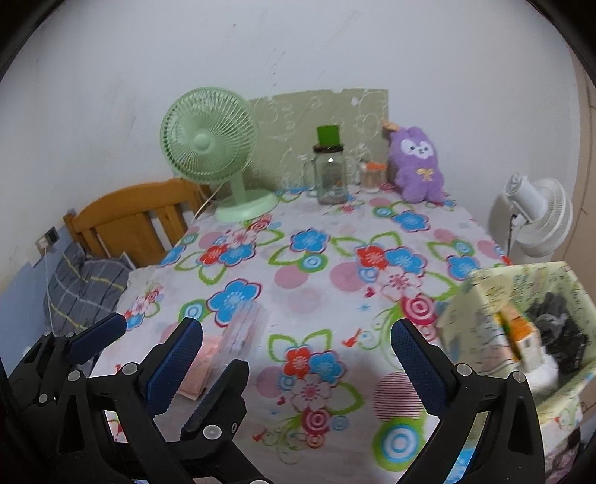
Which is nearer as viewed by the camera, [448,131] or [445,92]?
[445,92]

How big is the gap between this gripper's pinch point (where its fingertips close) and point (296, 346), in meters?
0.139

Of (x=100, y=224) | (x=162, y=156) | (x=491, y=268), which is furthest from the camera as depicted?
(x=100, y=224)

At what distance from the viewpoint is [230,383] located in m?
0.087

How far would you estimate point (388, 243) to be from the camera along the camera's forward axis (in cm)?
38.0

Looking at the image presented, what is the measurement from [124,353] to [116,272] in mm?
670

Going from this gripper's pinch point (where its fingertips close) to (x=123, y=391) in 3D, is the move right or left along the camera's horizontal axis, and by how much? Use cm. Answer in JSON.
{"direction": "left", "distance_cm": 6.1}

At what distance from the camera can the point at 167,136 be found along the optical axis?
0.376 m

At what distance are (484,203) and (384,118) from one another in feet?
1.578

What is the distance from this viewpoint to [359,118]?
1.712 feet

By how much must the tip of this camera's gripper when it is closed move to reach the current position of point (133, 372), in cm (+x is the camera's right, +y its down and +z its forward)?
(-6.3, 0.8, -6.7)

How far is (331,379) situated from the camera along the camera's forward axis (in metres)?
0.209

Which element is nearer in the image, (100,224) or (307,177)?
(307,177)

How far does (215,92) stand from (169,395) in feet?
1.499

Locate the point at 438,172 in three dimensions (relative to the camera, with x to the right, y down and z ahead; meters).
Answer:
(0.355, -0.206, 0.465)

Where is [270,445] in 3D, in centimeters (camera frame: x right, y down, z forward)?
(-2.3, 17.6, 15.8)

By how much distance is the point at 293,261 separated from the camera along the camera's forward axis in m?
0.378

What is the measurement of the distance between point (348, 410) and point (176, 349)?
17.7 cm

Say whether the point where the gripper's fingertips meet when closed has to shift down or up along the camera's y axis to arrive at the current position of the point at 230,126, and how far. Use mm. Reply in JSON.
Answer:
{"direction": "up", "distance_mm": 280}

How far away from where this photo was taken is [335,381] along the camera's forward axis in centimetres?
20.7

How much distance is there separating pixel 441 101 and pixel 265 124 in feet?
1.693

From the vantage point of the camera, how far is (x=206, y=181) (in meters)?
0.456

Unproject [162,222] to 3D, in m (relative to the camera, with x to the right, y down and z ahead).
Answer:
(-0.484, -0.119, 0.730)

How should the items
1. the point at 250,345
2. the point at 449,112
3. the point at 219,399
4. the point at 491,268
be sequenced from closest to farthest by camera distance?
the point at 219,399, the point at 491,268, the point at 250,345, the point at 449,112

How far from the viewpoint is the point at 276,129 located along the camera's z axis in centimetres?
56.3

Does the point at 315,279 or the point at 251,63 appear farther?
the point at 251,63

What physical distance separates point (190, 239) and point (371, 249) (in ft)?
1.284
